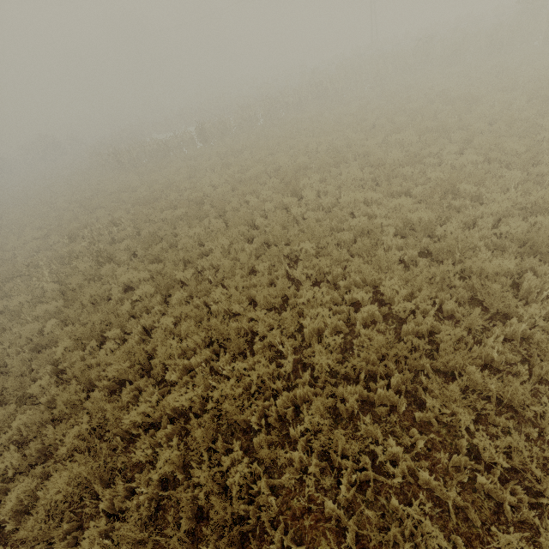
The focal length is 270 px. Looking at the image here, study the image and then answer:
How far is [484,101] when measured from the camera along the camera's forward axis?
41.9ft

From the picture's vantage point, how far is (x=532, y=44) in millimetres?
19141

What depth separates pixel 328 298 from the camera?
19.5 feet

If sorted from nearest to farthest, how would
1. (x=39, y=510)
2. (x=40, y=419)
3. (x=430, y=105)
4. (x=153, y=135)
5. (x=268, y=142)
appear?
(x=39, y=510)
(x=40, y=419)
(x=430, y=105)
(x=268, y=142)
(x=153, y=135)

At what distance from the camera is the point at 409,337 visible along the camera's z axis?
508 cm

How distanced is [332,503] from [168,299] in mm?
6022

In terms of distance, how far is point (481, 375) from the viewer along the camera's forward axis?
13.8ft

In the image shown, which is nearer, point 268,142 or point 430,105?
point 430,105

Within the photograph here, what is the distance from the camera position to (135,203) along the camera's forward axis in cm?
1468

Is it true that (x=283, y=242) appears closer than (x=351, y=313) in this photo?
No

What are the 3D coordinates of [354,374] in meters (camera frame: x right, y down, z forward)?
(1.47, 1.84, 5.05)

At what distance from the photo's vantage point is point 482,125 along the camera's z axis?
34.1 feet

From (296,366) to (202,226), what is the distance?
7.22 m

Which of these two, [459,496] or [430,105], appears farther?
[430,105]

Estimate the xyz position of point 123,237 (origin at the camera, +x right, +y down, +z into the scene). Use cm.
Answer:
(-646, -159, 1170)

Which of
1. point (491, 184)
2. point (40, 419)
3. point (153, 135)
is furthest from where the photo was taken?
point (153, 135)

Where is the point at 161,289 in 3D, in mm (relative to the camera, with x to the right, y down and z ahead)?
(-3390, 451, 8250)

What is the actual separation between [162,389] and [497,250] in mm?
7942

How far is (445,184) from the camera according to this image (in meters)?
8.07

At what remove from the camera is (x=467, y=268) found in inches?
228

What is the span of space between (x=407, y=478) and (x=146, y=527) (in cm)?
389
